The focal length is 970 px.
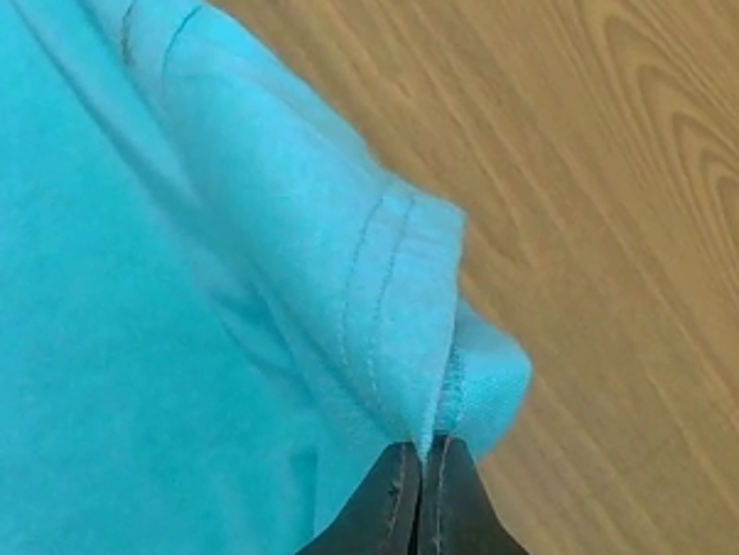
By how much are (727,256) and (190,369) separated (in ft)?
0.585

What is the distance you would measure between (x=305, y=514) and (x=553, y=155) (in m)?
0.138

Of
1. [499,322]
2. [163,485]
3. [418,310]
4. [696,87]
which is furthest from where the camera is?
[696,87]

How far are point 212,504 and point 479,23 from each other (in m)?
0.173

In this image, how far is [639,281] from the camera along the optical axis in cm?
31.3

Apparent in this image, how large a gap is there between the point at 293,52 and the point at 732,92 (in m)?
0.150

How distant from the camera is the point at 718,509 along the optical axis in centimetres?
30.3

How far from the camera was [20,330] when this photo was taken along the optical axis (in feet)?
0.927

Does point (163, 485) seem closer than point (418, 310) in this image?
No

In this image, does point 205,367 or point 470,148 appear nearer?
point 205,367

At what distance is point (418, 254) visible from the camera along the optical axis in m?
0.192

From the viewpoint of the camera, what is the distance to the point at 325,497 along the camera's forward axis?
0.922 ft

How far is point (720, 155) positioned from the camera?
32.4 cm

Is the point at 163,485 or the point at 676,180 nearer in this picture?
the point at 163,485

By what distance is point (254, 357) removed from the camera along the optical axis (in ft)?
0.943

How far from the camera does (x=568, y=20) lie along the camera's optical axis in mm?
325

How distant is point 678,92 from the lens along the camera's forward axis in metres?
0.326

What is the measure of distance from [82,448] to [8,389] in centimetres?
2.6

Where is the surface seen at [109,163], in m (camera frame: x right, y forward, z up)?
(-0.075, 0.295, 0.033)

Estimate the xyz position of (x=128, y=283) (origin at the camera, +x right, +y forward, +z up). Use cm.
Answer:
(-6.9, 28.9, -0.2)

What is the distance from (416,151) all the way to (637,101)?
79 mm

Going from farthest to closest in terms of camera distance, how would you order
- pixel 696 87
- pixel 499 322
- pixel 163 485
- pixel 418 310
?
1. pixel 696 87
2. pixel 499 322
3. pixel 163 485
4. pixel 418 310

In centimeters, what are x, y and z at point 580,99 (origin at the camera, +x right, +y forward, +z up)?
(7.0, 32.1, 5.9)
